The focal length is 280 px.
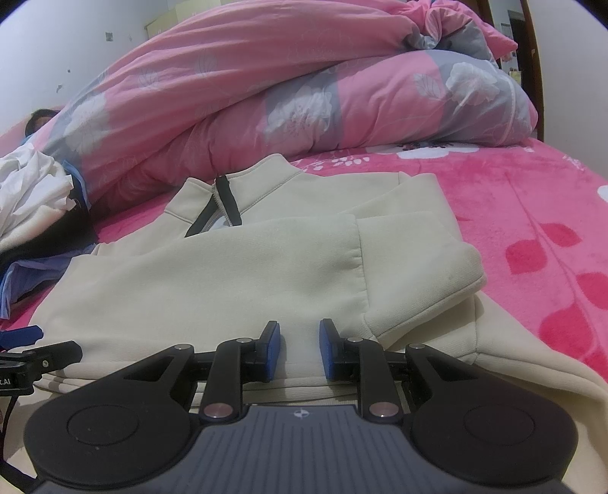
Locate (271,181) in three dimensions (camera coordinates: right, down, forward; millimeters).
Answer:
(-37, -94, 322)

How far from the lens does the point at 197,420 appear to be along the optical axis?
5.5cm

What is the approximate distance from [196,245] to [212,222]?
143 millimetres

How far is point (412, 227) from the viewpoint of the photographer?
169mm

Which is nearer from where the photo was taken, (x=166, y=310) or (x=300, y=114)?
(x=166, y=310)

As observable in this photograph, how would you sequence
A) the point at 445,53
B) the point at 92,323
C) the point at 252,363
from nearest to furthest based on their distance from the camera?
the point at 252,363 → the point at 92,323 → the point at 445,53

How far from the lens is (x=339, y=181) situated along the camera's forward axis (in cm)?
30.2

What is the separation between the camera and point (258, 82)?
1.354ft

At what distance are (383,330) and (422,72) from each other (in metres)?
0.482

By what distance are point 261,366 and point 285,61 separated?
1.581 ft

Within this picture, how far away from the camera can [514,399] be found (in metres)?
0.051

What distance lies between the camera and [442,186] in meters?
0.299

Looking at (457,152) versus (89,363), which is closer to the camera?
(89,363)

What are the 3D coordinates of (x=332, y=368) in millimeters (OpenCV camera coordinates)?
(10, 36, 90)

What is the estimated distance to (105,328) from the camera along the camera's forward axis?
0.158m

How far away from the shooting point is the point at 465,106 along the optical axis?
38.4cm

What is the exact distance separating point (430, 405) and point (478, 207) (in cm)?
25.9
